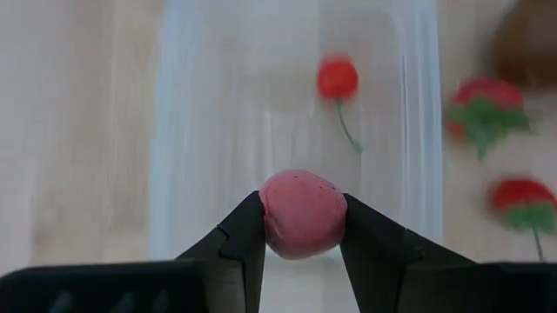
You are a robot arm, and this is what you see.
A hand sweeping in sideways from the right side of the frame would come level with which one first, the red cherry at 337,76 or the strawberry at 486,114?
The strawberry
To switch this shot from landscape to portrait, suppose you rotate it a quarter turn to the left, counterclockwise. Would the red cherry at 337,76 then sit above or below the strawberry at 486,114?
Below
